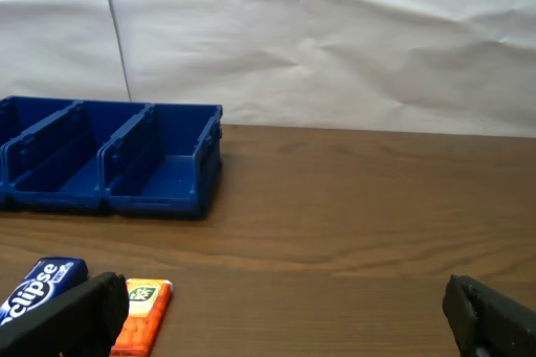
Operator: Would the blue pack located at column 57, row 273 have to shift to the right or to the left to be centred horizontally in the shot?
a. right
b. left
Robot: a
Operator: If the robot picked up the blue pack located at column 57, row 273, which horizontal direction would it need to carry it to reach the orange pack located at column 150, row 292?
a. left
b. right
Robot: b
Operator: Would the fingertips undershoot the level of the orange pack located at column 150, row 292 were the gripper moved 11 inches forward along its axis?
a. Yes
b. No
Robot: b
Operator: Is a 3 inches forward movement of the gripper going to undershoot the blue pack located at column 57, row 273 with the fingertips?
a. No
b. Yes
Robot: b
